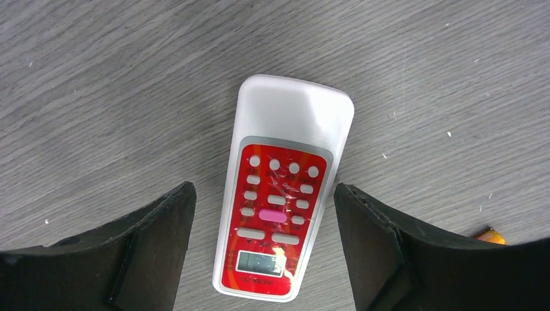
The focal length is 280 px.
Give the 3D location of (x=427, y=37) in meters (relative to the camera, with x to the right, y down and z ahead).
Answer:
(0.070, -0.055, 0.128)

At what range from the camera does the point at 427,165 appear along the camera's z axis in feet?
0.503

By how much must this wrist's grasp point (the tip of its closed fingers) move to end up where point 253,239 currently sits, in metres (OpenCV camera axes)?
(-0.008, 0.027, 0.003)

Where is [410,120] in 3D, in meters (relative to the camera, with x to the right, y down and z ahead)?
(0.070, -0.018, 0.144)

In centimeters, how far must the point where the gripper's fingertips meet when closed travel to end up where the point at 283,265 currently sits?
4.6

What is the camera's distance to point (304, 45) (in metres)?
0.130

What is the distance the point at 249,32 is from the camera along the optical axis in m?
0.128

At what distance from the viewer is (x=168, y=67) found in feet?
0.442

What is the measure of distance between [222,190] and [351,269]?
8.0 centimetres

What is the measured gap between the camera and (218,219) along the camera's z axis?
168 millimetres

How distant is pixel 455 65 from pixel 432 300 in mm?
114

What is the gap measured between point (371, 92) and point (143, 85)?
0.371ft

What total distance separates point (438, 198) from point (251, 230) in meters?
0.109

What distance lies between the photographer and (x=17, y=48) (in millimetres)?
132

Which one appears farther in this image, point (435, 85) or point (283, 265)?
point (283, 265)

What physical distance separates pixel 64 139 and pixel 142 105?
49 mm

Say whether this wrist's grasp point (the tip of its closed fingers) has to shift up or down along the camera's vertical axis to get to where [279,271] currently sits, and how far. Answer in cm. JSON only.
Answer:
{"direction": "down", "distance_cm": 4.9}

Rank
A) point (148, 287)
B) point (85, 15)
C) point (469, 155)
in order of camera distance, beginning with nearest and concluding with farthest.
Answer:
point (148, 287) → point (85, 15) → point (469, 155)

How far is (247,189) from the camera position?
0.140m

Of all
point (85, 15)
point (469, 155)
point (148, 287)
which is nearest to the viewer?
point (148, 287)

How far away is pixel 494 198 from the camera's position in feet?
0.528

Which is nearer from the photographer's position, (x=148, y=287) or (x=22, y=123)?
(x=148, y=287)

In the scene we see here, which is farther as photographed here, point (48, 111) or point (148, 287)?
point (48, 111)

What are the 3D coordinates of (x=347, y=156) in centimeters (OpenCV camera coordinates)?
(4.0, 0.0, 15.2)

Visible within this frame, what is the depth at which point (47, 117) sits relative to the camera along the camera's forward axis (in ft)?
0.475

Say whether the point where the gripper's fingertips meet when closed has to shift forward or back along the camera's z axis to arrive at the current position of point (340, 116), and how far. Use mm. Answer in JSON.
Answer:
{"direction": "back", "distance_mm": 20}

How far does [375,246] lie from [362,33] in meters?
0.094
